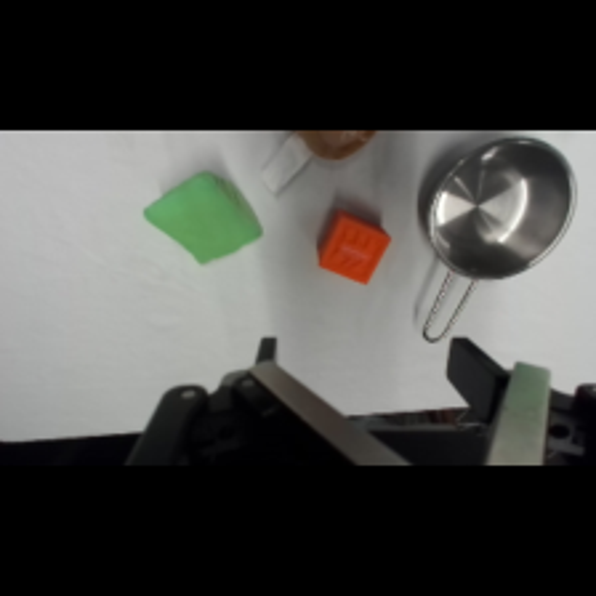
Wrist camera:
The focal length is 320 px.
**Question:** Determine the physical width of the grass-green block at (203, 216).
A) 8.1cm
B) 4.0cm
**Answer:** A

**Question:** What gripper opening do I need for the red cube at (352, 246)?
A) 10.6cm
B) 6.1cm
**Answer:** B

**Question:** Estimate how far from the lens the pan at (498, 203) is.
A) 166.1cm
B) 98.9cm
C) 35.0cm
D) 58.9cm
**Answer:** C

